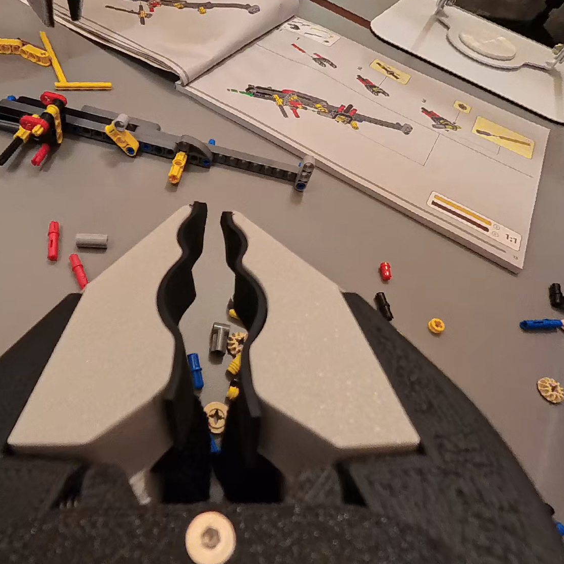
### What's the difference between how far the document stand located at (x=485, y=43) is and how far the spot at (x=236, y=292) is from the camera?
358 millimetres.

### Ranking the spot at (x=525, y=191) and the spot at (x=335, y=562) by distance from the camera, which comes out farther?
The spot at (x=525, y=191).

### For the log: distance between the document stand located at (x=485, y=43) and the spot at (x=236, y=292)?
498 millimetres.

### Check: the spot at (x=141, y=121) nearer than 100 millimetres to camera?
No.

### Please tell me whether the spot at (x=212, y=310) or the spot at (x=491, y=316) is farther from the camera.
The spot at (x=491, y=316).

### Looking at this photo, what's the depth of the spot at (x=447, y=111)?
378 millimetres.

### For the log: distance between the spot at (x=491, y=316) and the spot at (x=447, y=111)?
207 millimetres.

